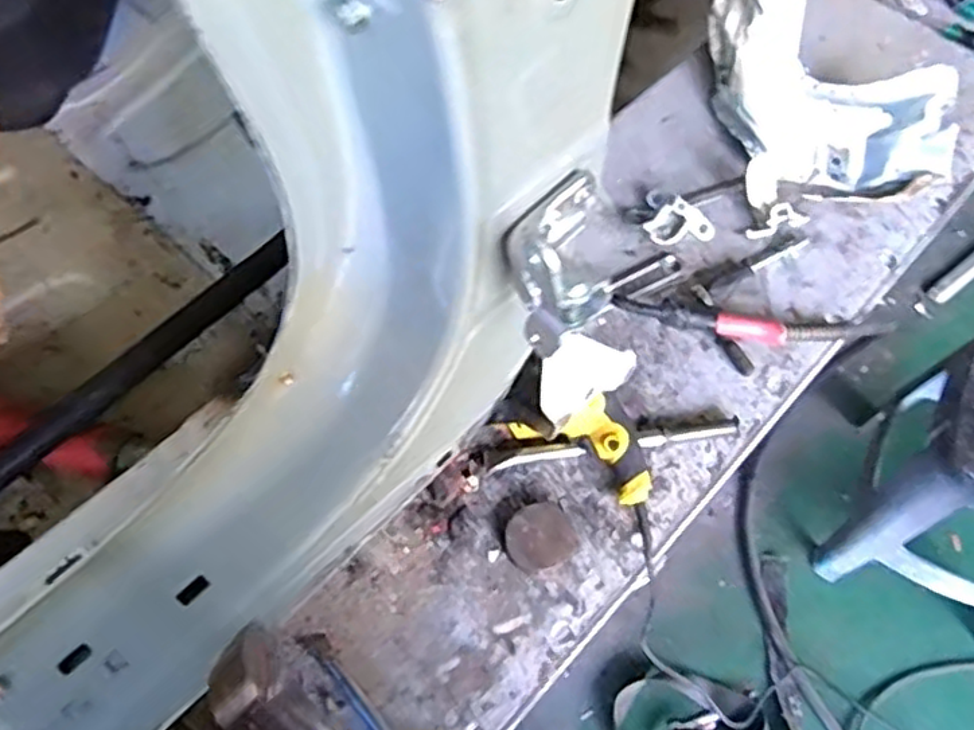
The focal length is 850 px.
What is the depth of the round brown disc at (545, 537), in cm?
102.7
